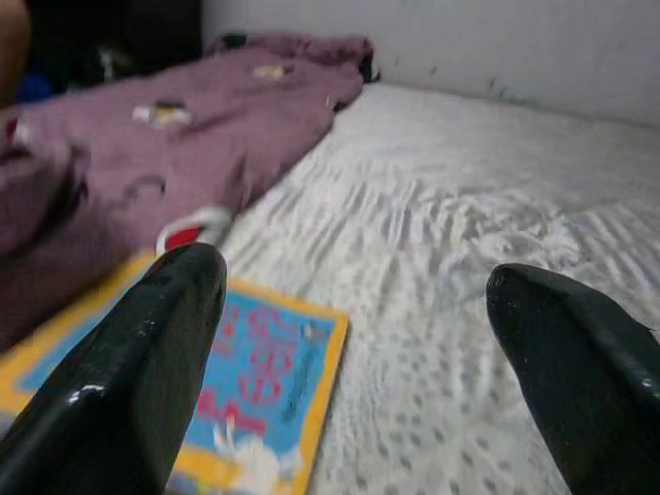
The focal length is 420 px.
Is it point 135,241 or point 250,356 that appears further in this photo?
point 135,241

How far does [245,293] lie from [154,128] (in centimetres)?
40.3

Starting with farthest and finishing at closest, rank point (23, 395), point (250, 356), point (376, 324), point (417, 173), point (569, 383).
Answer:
point (417, 173) → point (376, 324) → point (250, 356) → point (23, 395) → point (569, 383)

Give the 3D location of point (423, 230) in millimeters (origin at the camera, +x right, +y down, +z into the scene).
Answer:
(110, -19, 493)

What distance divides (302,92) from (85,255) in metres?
0.757

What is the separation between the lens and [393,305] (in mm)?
364

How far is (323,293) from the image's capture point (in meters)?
0.371

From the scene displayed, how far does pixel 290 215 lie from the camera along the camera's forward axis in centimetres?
49.3

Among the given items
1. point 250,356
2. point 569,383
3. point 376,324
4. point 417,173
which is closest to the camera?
point 569,383

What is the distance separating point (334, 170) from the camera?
0.628 m

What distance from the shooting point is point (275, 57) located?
1.235 metres

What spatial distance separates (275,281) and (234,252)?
6.3 cm

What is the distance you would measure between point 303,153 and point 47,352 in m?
0.488

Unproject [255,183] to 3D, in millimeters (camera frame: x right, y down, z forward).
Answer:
(-93, -78, 514)

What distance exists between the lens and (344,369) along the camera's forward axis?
0.973 ft

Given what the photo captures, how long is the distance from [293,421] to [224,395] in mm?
45

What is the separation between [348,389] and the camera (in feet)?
0.927

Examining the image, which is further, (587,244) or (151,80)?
(151,80)

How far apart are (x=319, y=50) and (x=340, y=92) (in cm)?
31.6

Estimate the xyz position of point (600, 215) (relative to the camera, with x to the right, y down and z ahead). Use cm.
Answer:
(38.8, -4.5, 59.3)

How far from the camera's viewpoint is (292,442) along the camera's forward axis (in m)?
0.233

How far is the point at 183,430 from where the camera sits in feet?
0.256

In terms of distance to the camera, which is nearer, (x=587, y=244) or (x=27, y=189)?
(x=27, y=189)
